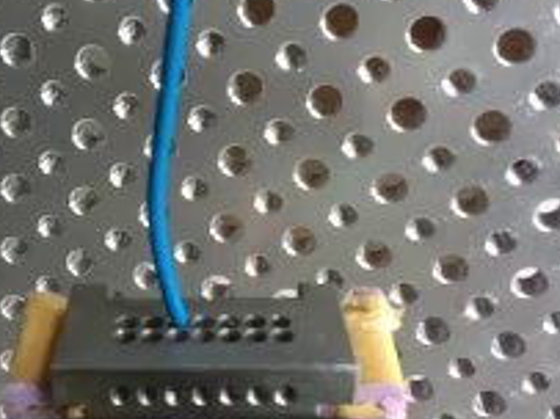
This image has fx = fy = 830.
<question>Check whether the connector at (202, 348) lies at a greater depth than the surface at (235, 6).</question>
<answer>No</answer>
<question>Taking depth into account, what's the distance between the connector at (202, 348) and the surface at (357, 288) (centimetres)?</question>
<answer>12.1 centimetres</answer>
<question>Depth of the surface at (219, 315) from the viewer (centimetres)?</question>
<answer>12.0 centimetres</answer>
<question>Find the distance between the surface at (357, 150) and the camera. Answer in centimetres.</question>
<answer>21.6 centimetres</answer>
